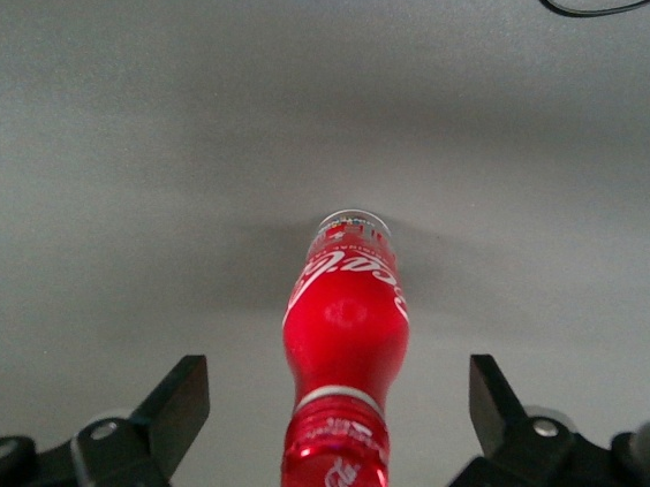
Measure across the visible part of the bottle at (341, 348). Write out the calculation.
Physical size ~ 4.4 cm
Edges: (285, 348), (406, 349)
Size in pixels = sqrt((406 - 285)**2 + (349 - 348)**2) = 121 px
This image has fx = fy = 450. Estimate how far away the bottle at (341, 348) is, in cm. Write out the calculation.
Depth = focal length * physical size / size in pixels = 450 * 4.4 / 121 = 16.4 cm
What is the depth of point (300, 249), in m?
0.29
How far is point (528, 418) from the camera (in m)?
0.10
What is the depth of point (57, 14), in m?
0.25
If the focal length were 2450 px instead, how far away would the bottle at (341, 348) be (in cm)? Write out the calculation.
Depth = focal length * physical size / size in pixels = 2450 * 4.4 / 121 = 89.1 cm
